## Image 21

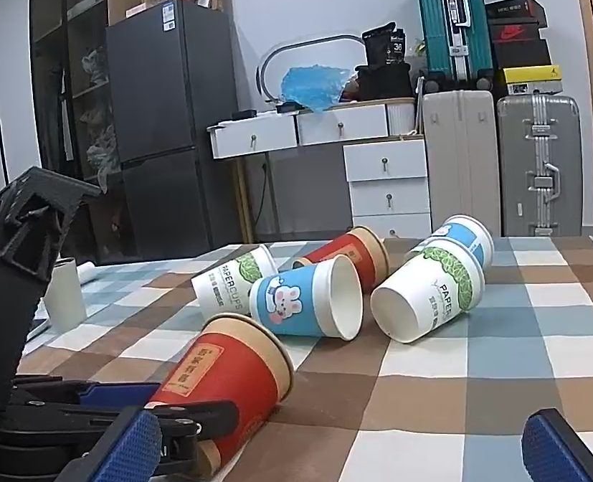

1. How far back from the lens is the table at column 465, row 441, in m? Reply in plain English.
The picture puts the table at column 465, row 441 at a depth of 0.23 m.
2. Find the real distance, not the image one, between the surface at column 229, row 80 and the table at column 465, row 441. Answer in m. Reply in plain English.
The distance separating the surface at column 229, row 80 and the table at column 465, row 441 is roughly 2.57 m.
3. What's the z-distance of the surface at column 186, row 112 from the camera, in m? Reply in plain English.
From where the picture was taken, the surface at column 186, row 112 is about 2.16 m away.
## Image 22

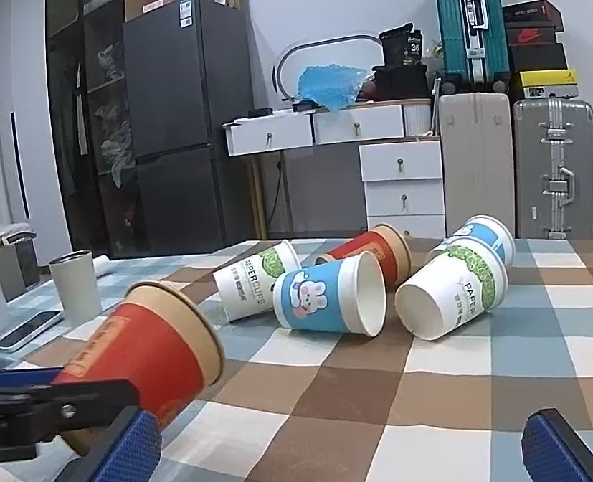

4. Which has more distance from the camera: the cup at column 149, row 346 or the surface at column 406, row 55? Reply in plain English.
Of the surface at column 406, row 55 and the cup at column 149, row 346, the one with the larger depth is the surface at column 406, row 55.
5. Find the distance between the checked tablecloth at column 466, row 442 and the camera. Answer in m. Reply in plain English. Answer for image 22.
Looking through the camera, the checked tablecloth at column 466, row 442 is about 0.22 m away.
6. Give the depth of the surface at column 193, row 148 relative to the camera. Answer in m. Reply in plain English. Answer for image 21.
From the lens, the surface at column 193, row 148 is about 2.20 m away.
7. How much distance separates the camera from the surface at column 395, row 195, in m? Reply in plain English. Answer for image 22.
The z-distance from the camera to the surface at column 395, row 195 is 1.91 m.
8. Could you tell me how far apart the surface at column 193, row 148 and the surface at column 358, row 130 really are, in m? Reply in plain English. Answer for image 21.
A string stretched from the surface at column 193, row 148 to the surface at column 358, row 130 would measure 0.85 m.
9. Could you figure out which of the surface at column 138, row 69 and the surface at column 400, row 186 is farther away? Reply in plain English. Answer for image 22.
Out of the surface at column 138, row 69 and the surface at column 400, row 186, the one further from the camera is the surface at column 138, row 69.
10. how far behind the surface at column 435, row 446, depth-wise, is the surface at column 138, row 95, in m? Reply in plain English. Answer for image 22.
The offset in depth of the surface at column 138, row 95 relative to the surface at column 435, row 446 is 2.08 m.
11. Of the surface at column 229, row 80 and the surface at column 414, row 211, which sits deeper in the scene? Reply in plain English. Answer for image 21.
Out of the surface at column 229, row 80 and the surface at column 414, row 211, the one further from the camera is the surface at column 229, row 80.
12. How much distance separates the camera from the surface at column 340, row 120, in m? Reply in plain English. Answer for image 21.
The distance between the lens and the surface at column 340, row 120 is 1.91 m.
